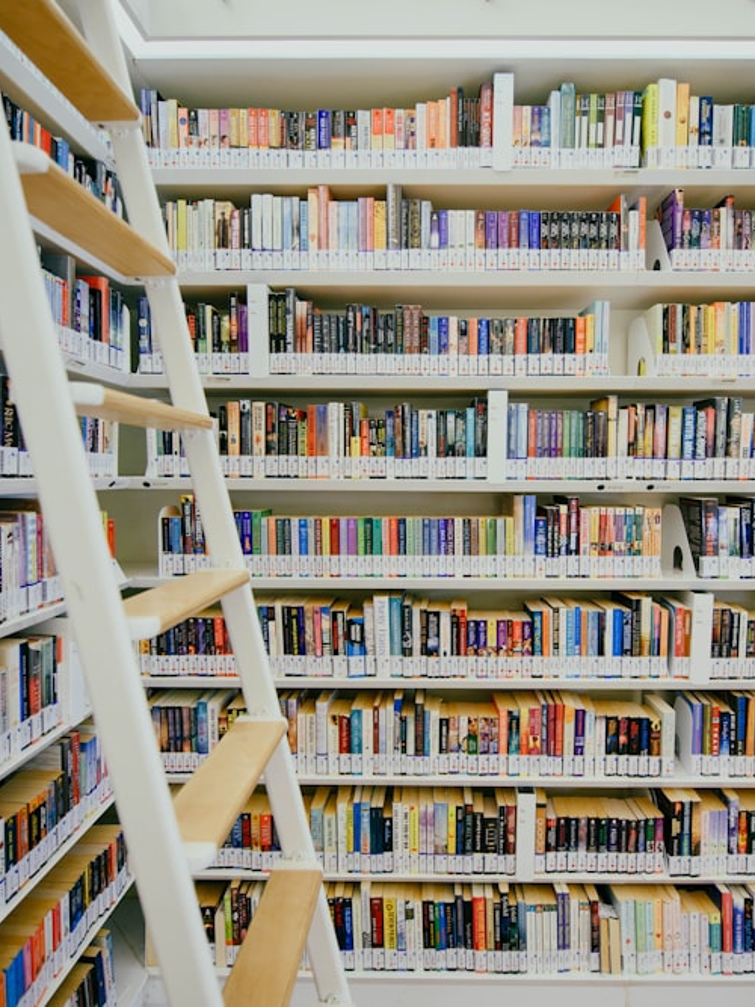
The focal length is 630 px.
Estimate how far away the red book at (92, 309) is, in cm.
199.9
